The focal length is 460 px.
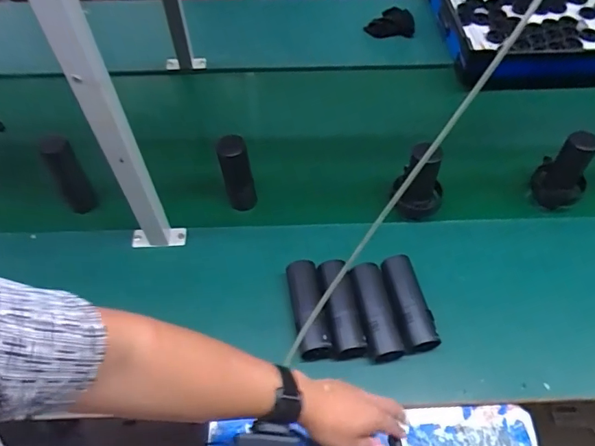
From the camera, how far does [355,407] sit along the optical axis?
0.549 m

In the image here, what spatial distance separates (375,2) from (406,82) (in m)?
0.271

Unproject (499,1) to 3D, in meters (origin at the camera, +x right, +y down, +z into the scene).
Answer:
(0.608, -0.664, 1.392)

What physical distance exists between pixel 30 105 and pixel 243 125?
0.586m

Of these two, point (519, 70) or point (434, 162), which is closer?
point (434, 162)

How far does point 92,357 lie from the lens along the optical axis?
0.373 m

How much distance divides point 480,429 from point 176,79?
3.447 ft

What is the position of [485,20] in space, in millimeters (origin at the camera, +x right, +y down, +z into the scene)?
(550, -593, 1356)

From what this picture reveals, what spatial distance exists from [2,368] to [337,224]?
0.688 meters

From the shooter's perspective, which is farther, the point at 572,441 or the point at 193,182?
the point at 572,441

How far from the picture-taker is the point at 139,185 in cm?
73.8

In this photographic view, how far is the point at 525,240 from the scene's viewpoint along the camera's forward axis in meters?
0.917

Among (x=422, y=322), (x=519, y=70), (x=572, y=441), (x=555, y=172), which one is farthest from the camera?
(x=572, y=441)

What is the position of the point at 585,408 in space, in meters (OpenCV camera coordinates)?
(0.881, 0.569, 1.421)

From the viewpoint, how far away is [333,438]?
0.525m

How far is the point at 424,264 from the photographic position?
90.1 cm

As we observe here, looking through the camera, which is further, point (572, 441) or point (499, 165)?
point (572, 441)

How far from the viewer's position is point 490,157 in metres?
0.998

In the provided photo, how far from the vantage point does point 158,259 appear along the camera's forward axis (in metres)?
0.896

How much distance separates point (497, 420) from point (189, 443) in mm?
882

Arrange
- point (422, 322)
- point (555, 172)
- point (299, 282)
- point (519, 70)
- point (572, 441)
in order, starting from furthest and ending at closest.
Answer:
1. point (572, 441)
2. point (519, 70)
3. point (555, 172)
4. point (299, 282)
5. point (422, 322)

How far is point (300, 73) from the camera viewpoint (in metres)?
1.190

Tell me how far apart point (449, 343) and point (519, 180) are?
43.3 cm
